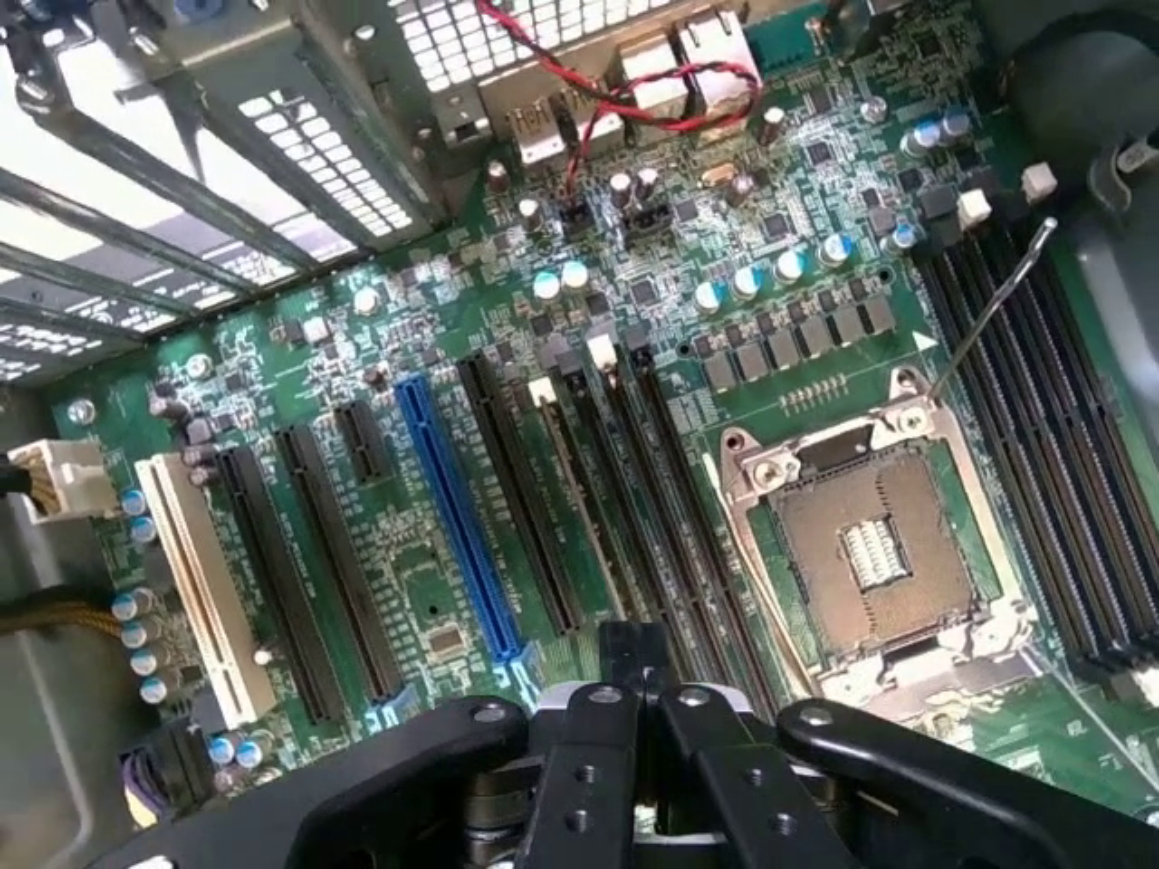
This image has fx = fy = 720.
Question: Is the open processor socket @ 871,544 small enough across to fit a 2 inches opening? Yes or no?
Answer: no

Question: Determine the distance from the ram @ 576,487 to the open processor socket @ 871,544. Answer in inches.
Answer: 3.7 inches

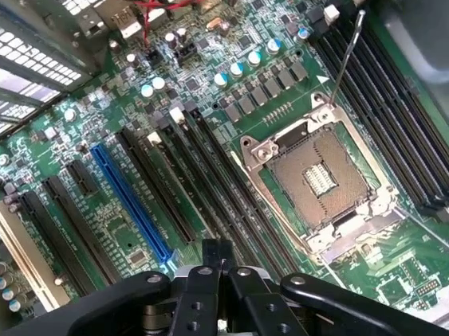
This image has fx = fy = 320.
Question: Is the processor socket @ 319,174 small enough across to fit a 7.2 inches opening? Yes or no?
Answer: yes

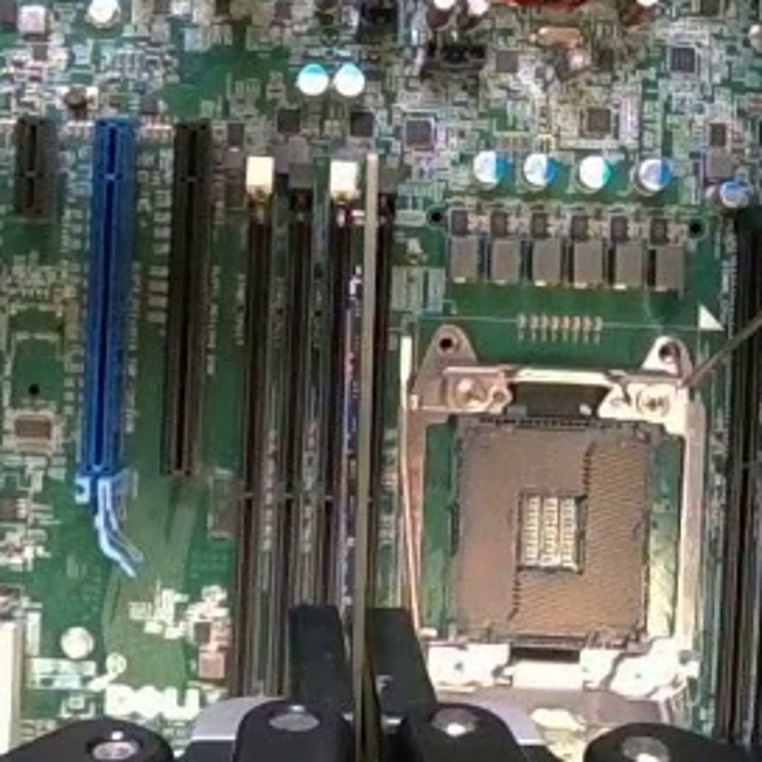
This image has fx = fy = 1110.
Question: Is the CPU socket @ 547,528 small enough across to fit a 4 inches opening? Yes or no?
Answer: yes

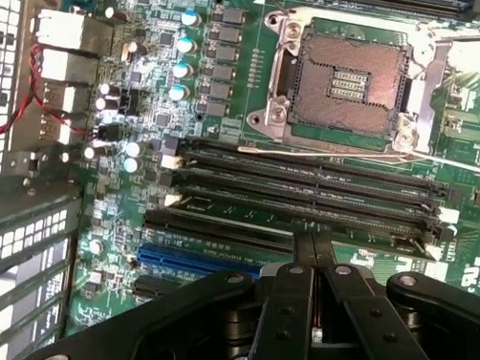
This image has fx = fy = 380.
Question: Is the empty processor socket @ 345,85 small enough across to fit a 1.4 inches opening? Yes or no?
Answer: no

